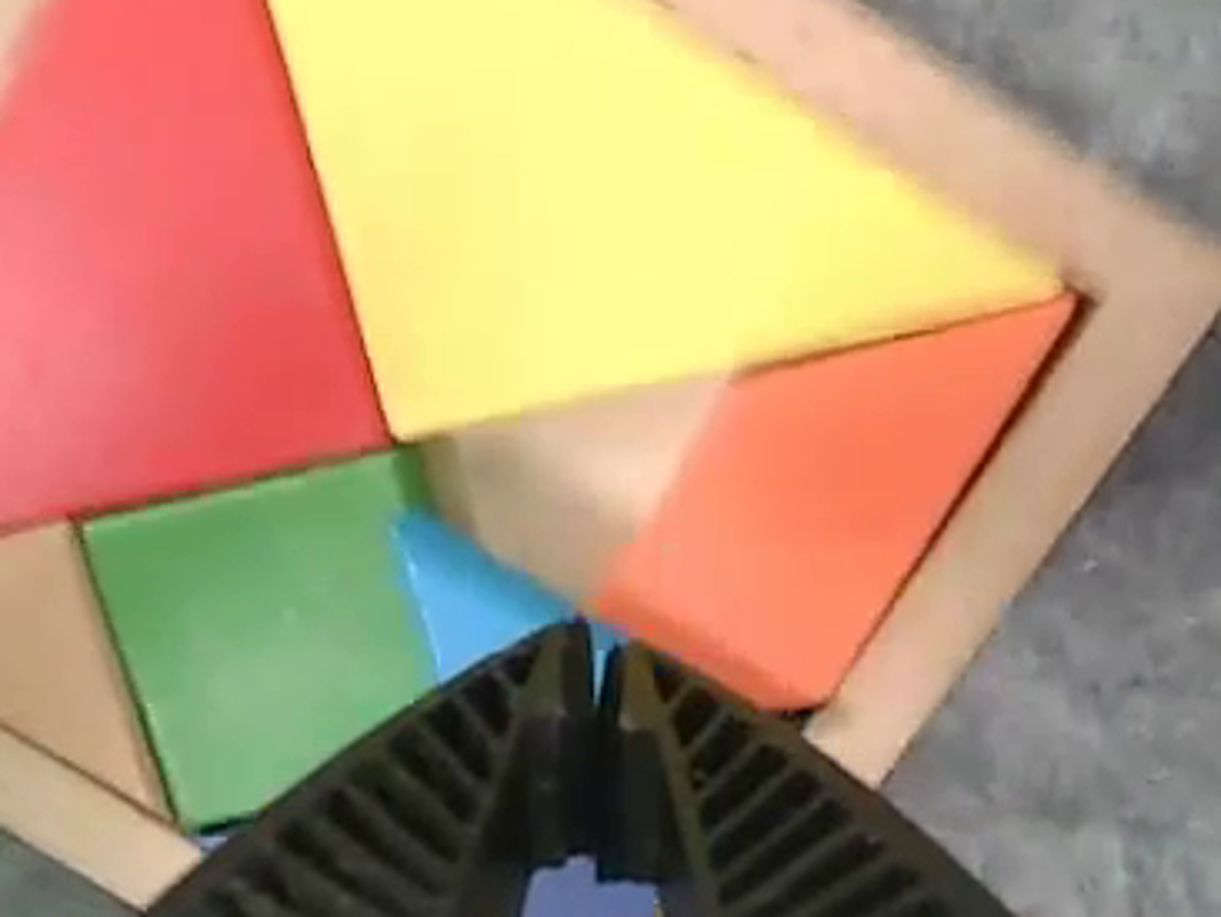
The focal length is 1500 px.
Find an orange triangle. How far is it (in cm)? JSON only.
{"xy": [805, 511], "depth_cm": 15.3}
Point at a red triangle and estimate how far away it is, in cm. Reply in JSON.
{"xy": [118, 275], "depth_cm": 14.9}
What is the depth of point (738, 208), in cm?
14.5
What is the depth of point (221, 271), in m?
0.149
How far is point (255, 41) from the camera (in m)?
0.143
